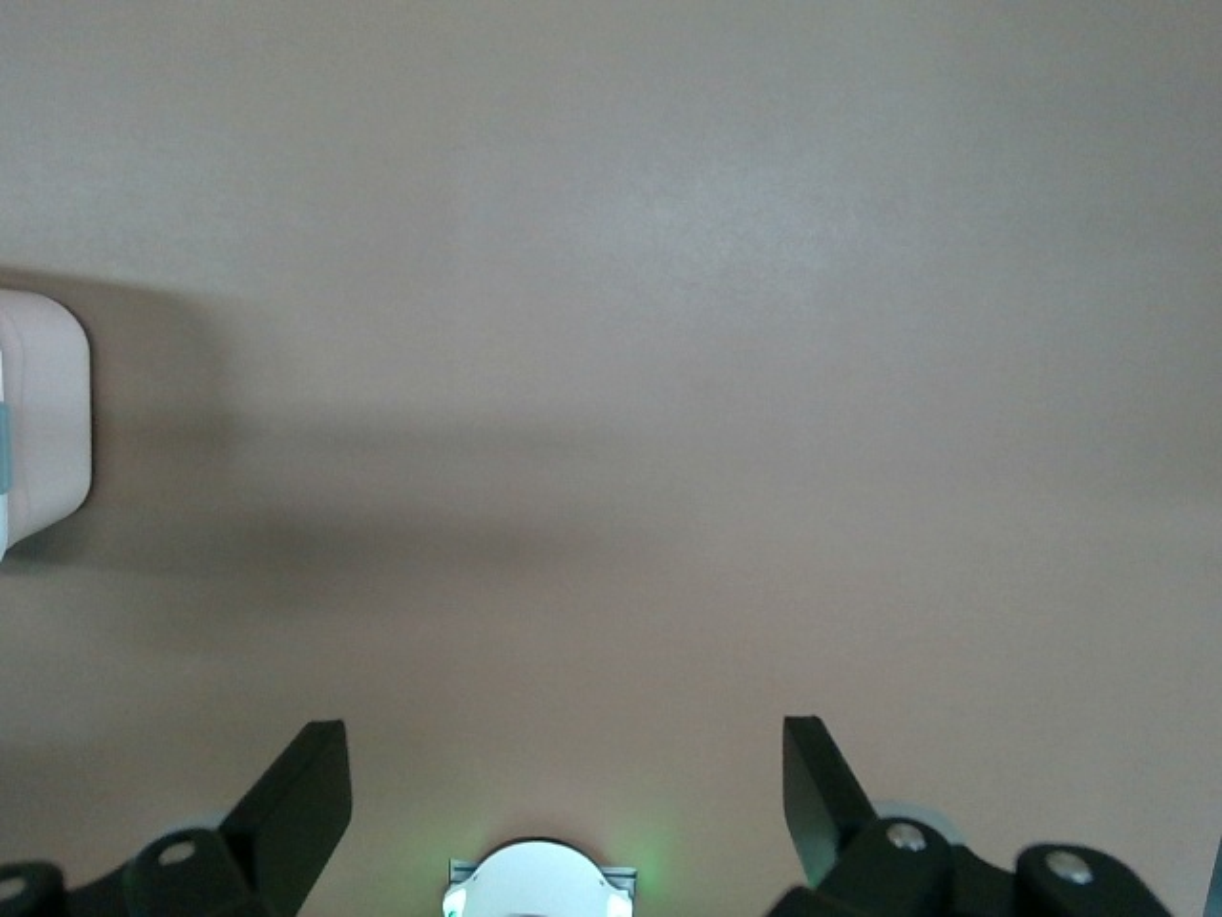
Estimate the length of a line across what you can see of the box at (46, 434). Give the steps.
True size ≈ 18.0 cm
Opposite edges: (46, 297), (46, 526)
Apparent size = 526 - 297 = 229 px
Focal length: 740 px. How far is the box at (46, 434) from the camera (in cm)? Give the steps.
Distance from the camera = focal length * true size / apparent size = 740 * 18.0 / 229 = 58.2 cm
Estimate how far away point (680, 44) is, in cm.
58.1
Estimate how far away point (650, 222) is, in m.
0.61
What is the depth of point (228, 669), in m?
0.69
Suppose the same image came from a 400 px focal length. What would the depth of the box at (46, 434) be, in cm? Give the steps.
Distance from the camera = focal length * true size / apparent size = 400 * 18.0 / 229 = 31.4 cm
